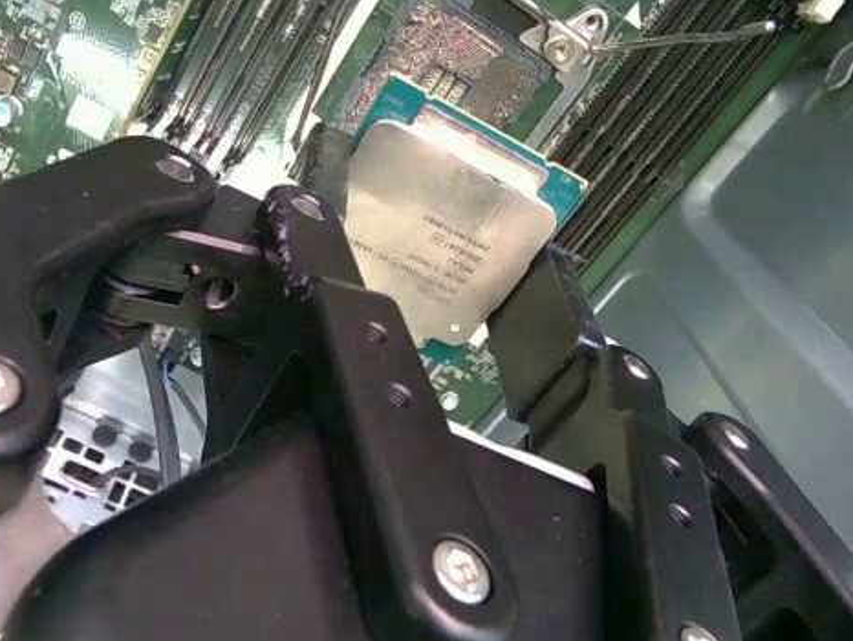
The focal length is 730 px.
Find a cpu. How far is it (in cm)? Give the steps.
Position in the image: (442, 237)
Edges: (350, 171), (523, 274)
Size in pixels = √((523 − 350)² + (274 − 171)²) = 201 px
Actual size ≈ 4.1 cm
Depth = focal length × actual size ÷ size in pixels = 730 × 4.1 ÷ 201 = 14.9 cm
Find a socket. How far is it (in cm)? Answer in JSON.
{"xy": [454, 52], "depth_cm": 23.2}
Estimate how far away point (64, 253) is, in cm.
8.0
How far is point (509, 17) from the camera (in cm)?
22.8
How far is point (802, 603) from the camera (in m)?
0.092
